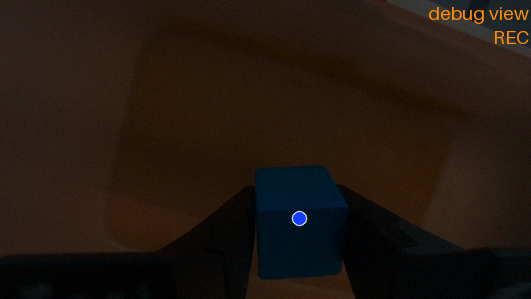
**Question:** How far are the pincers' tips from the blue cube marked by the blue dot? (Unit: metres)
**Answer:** 0.025 m

